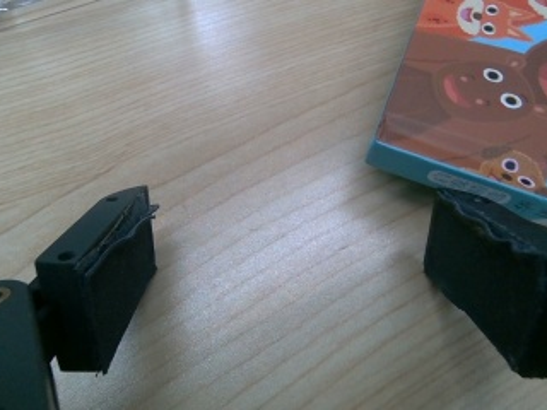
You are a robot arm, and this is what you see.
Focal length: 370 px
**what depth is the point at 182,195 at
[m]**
It's 0.111 meters away.

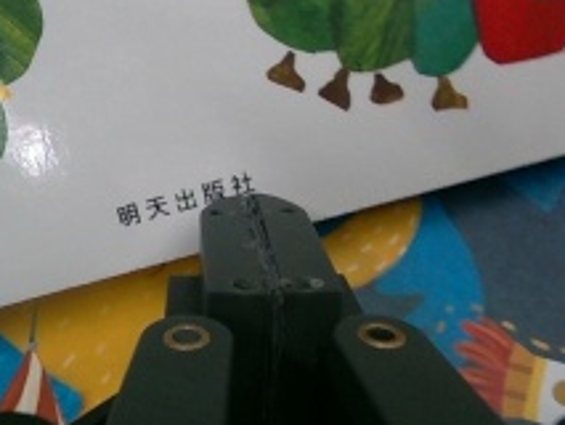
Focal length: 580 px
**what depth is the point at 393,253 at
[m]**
It's 0.116 meters away.

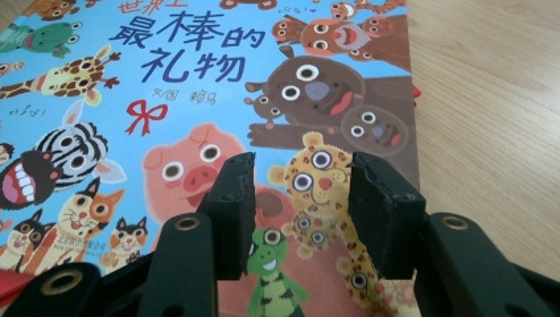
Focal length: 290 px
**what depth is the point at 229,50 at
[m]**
It's 0.167 meters away.

